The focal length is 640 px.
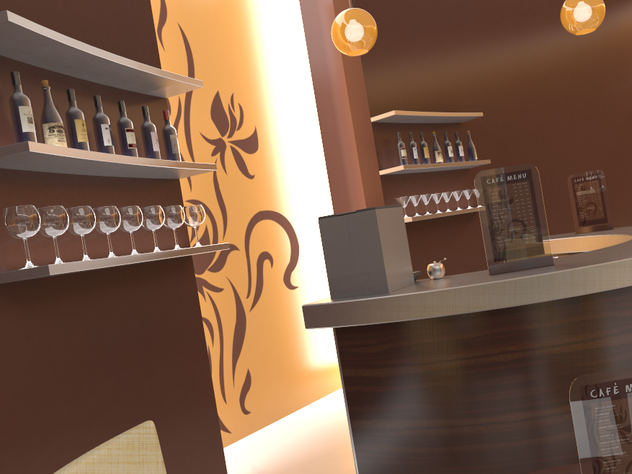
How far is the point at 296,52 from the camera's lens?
587 cm

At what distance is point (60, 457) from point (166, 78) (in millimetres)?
1766

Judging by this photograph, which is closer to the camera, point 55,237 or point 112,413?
point 55,237

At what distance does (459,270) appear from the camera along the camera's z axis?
19.3ft

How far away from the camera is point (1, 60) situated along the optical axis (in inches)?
97.6

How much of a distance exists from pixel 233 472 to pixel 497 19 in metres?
5.08

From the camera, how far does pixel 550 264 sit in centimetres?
250

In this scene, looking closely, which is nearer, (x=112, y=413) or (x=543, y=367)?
(x=543, y=367)

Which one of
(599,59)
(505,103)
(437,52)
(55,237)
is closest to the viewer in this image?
(55,237)

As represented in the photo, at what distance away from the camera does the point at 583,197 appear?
4.35 m

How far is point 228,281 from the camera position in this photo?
15.7 ft

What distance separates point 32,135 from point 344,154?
14.0 ft

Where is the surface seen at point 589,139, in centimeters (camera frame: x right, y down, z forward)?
(302, -108, 697)

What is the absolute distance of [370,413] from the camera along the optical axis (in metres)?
2.49

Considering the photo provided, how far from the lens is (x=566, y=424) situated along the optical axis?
2.30m

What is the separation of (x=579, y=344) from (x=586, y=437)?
120 centimetres

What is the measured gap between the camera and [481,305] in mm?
2276

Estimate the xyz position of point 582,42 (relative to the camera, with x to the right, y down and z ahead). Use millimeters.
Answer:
(2959, -2155, 7026)

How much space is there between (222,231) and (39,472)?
8.70 feet

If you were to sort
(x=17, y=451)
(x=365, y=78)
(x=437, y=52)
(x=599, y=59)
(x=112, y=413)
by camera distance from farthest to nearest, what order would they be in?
1. (x=599, y=59)
2. (x=437, y=52)
3. (x=365, y=78)
4. (x=112, y=413)
5. (x=17, y=451)

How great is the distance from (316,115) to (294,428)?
285 cm

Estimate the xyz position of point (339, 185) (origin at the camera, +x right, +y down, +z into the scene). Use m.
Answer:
(0.23, -0.52, 6.44)

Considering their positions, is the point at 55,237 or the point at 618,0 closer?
the point at 55,237
